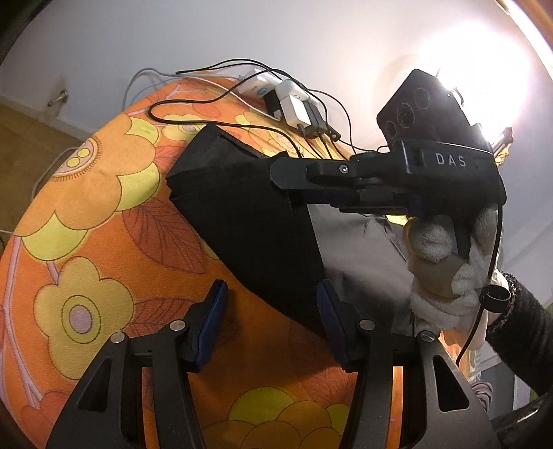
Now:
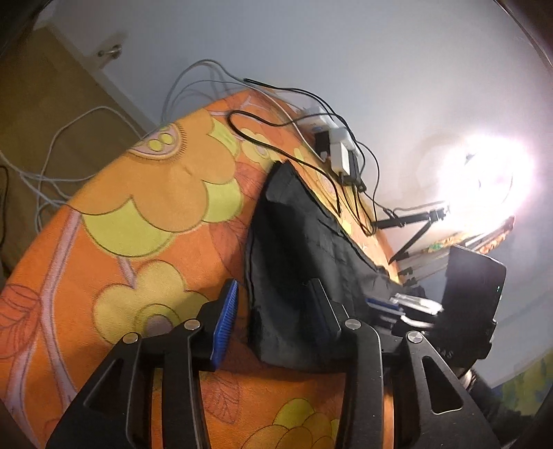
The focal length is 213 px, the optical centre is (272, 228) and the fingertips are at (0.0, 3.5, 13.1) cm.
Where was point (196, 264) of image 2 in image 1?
[109, 252]
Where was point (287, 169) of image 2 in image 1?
[208, 132]
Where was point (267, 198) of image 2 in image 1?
[182, 168]
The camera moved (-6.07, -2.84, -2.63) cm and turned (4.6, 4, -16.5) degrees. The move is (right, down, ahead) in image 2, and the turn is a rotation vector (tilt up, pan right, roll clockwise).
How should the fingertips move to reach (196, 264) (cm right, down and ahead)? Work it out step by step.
In image 1: (109, 252)
Lens distortion: too large to triangulate
Depth ~ 11.8 cm
Right of the camera ~ -4.4 cm
Down from the camera ~ 2.1 cm
Offset = (right, down, depth) - fingertips = (-4.4, 2.1, 11.8) - (0.0, 3.5, 13.1) = (-4.4, -1.4, -1.3) cm
Would closing now pinch that exact spot? maybe
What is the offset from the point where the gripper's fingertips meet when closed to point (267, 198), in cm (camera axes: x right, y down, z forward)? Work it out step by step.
In image 1: (182, 168)
Lens distortion: small
Without the rotation = (182, 168) rotated by (-4.6, -4, 16.5) degrees = (185, 159)
Shift in x = 185 - 267 = -82 px
Pixels from centre = 185 - 272 = -87 px
Depth = (focal length * move right - pixels from centre * move ahead) / shift = (213 * (-6.07) - (-87) * (-2.63)) / (-82) = (-1292.91 - 228.81) / (-82) = -1521.72 / (-82) = 18.6 cm
Right of the camera = (x - centre x) * depth / focal length = (267 - 272) * 18.6 / 213 = -0.4 cm
Down from the camera = (y - centre y) * depth / focal length = (198 - 228) * 18.6 / 213 = -2.6 cm
Offset = (right, down, depth) - fingertips = (-0.4, -2.6, 18.6) - (0.0, 3.5, 13.1) = (-0.4, -6.1, 5.5) cm
Would closing now pinch that exact spot? no
